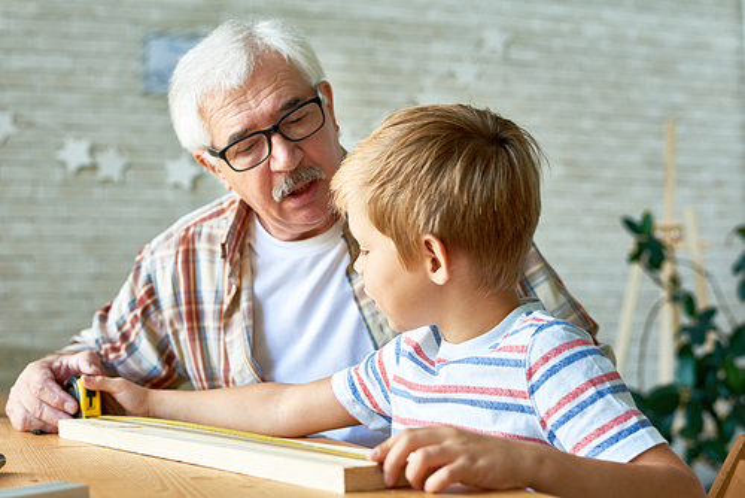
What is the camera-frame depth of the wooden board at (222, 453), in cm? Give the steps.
Edge pixels: (59, 430), (383, 475)
Physical size across the view ≈ 36.5 cm
Size in the image = sqrt((383 - 59)^2 + (475 - 430)^2) = 327 px
Focal length ≈ 730 px
Depth = focal length * physical size / size in the image = 730 * 36.5 / 327 = 81.5 cm
